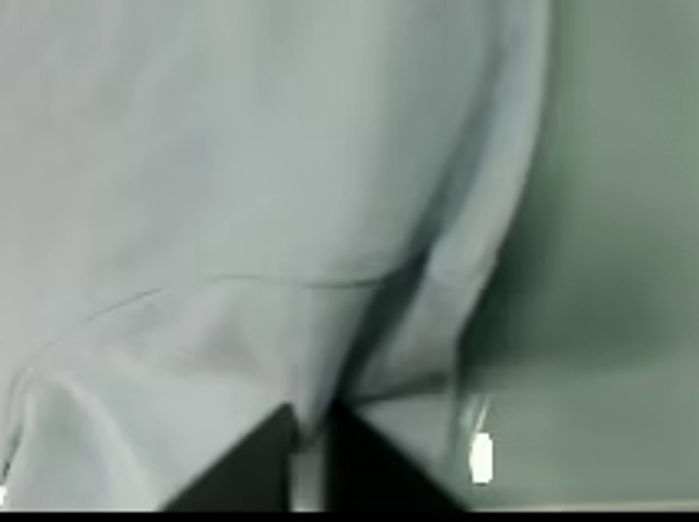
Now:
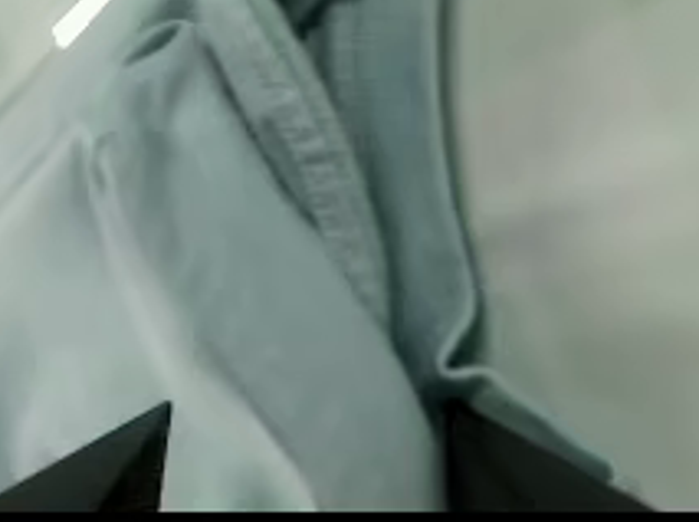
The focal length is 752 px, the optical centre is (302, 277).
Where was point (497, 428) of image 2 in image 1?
on the gripper
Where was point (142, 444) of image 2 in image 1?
on the gripper
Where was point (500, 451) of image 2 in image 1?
on the gripper
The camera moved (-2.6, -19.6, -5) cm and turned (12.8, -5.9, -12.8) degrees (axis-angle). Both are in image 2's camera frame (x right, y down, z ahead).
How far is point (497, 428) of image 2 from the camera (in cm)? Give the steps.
In image 1: it moves with the camera, so can't triangulate
Depth by eye ≈ 17.5 cm
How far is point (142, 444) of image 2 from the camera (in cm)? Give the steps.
In image 1: it moves with the camera, so can't triangulate
Depth by eye ≈ 16.6 cm
